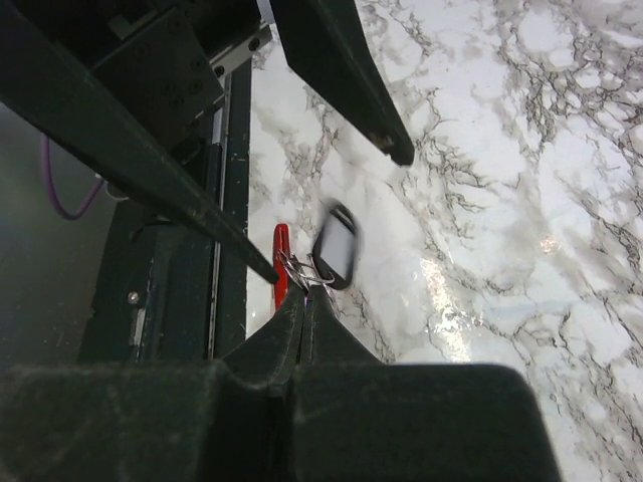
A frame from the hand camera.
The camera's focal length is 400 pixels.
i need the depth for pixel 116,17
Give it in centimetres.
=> 13.0 centimetres
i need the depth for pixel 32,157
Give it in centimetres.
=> 55.8 centimetres
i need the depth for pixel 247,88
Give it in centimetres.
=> 52.5 centimetres
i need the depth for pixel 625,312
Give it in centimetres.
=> 26.9 centimetres
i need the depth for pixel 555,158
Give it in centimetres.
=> 35.0 centimetres
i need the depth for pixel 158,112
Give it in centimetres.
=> 15.4 centimetres
